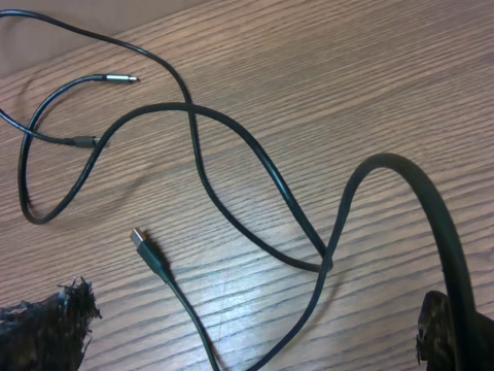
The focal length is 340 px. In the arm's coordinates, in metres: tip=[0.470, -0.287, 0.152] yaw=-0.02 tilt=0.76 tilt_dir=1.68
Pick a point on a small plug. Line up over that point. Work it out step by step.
Small plug: at (148, 250)
Where the gripper would land: (285, 299)
Offset right in the picture ≈ -0.108 m
Offset up in the picture ≈ 0.036 m
Picture right, in the arm's axes = (cos(yaw), sin(yaw)) = (cos(-0.02), sin(-0.02)) = (1.000, -0.020)
Picture up, in the arm's axes = (-sin(yaw), cos(yaw)) = (0.020, 1.000)
Move = offset right × picture right + offset up × picture up = -0.108 × (1.000, -0.020) + 0.036 × (0.020, 1.000) = (-0.107, 0.038) m
Goal = tip + move = (0.470, -0.287) + (-0.107, 0.038) = (0.363, -0.249) m
Length of the move = √((-0.107)² + 0.038²) = 0.114 m
Already lined up (within 0.02 m)? 0.114 ≥ 0.02, so no
